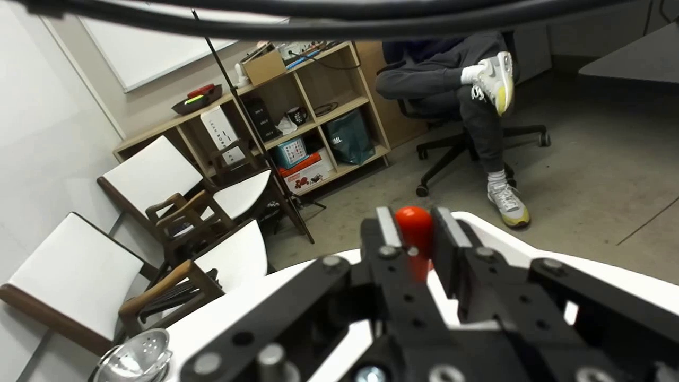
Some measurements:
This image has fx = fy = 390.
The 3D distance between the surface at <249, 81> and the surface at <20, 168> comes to 1.081 metres.
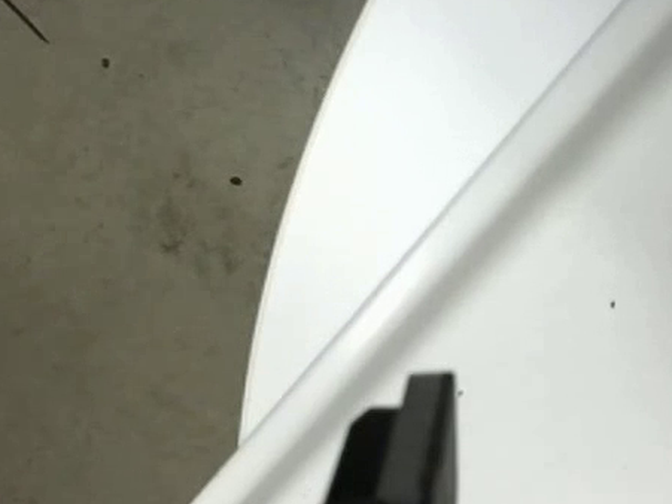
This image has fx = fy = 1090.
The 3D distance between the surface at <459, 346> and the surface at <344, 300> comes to 0.042 metres.
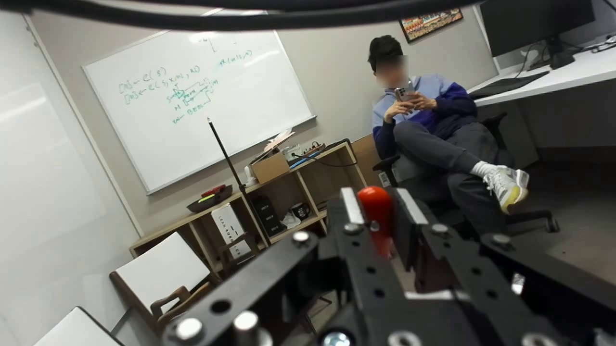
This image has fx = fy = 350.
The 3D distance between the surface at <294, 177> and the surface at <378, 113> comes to 0.646 metres.
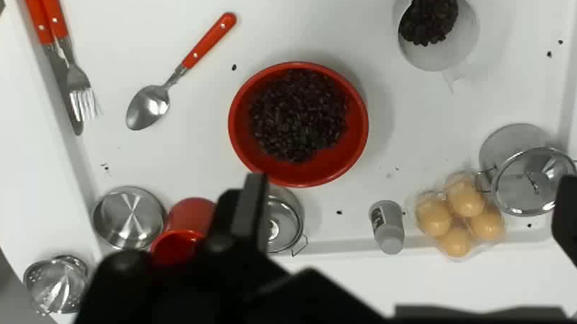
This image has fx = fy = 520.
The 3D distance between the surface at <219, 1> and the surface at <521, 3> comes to 0.341 metres.
